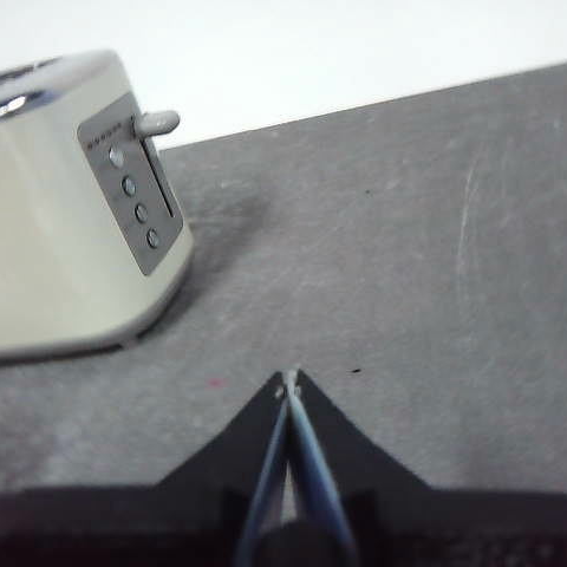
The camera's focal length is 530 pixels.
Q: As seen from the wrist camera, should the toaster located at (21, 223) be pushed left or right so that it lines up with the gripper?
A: Right
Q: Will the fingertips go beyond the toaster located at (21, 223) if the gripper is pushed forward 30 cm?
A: Yes
